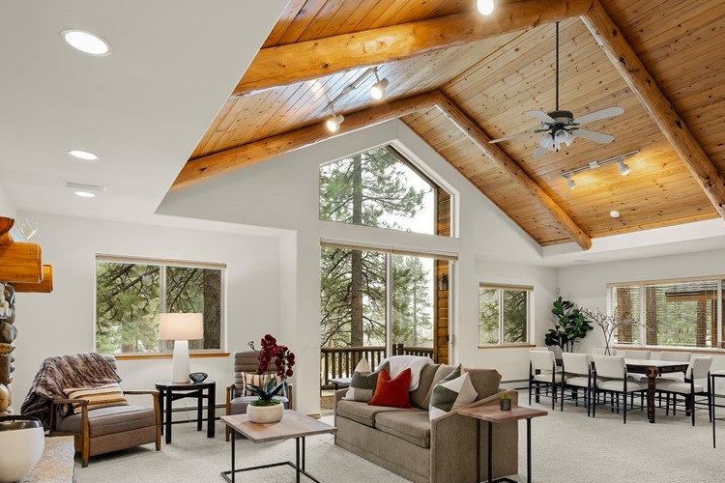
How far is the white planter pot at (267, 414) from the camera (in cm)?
390.2
